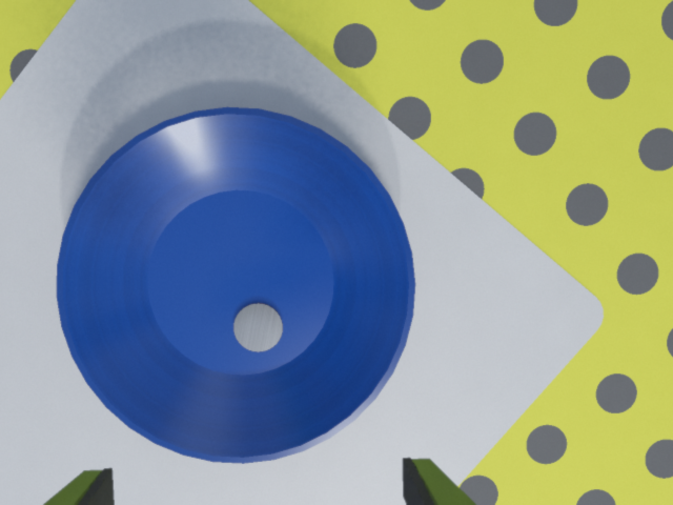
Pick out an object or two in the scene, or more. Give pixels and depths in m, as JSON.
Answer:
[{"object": "plate", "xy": [220, 253], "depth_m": 0.253}, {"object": "coin", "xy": [258, 327], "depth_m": 0.255}]

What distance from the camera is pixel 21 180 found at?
247mm

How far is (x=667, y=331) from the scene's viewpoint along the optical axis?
27.7 centimetres

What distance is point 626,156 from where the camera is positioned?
268 mm

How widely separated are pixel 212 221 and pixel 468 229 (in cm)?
12.5

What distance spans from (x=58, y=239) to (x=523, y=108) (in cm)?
23.5

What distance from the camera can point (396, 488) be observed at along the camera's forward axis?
0.274 meters

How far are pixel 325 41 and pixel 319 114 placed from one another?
34 mm

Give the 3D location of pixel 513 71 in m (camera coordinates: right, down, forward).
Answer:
(0.084, -0.087, 0.260)

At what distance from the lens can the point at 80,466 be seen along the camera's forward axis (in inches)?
10.26

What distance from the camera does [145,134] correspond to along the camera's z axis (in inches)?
8.88

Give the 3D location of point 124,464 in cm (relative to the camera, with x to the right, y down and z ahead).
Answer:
(-10.8, 10.8, 26.2)

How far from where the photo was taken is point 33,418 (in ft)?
0.843

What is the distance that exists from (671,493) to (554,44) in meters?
0.234

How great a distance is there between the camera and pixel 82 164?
24.8 centimetres
